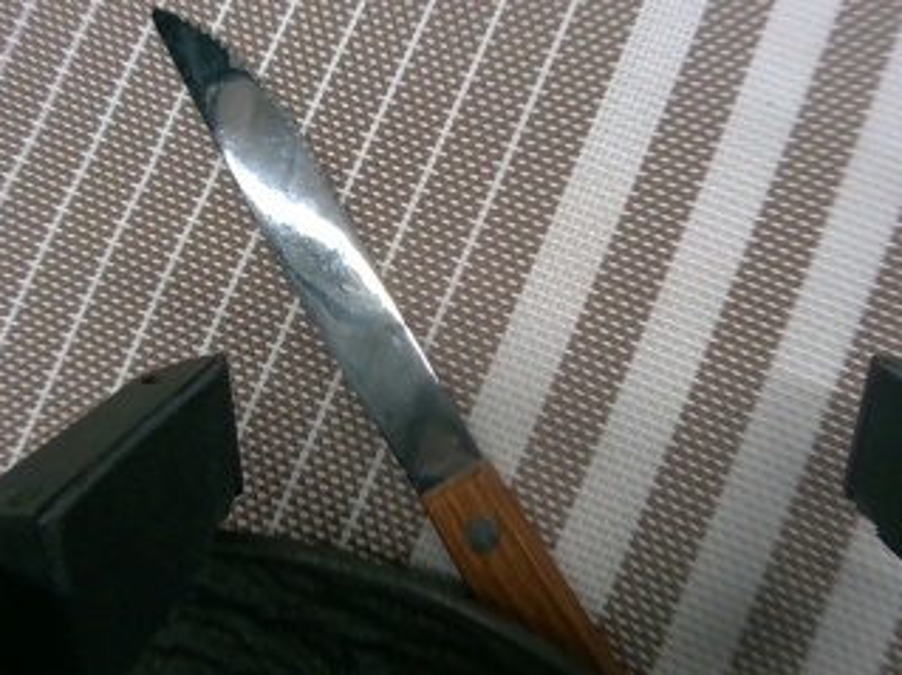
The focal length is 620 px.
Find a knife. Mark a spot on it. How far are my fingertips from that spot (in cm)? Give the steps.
Where the fingertips would meet: pixel (531, 374), depth ≈ 11.2 cm
Knife: pixel (335, 278), depth ≈ 11.2 cm
Forward = object depth - fingertip depth = 11.2 - 11.2 = 0.0 cm
Right of the fingertips ≈ -3.6 cm
Down from the fingertips ≈ -1.7 cm
Straight-line distance = √(forward² + right² + down²) = √(0.0² + (-3.6)² + (-1.7)²) = 4.0 cm
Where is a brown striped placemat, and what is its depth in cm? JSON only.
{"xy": [736, 213], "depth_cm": 11.1}
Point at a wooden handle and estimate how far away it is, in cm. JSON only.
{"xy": [501, 552], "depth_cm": 9.2}
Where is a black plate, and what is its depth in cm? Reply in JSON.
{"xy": [323, 625], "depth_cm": 8.6}
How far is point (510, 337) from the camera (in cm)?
11.1
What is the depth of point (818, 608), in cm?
10.4
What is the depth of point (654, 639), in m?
0.10
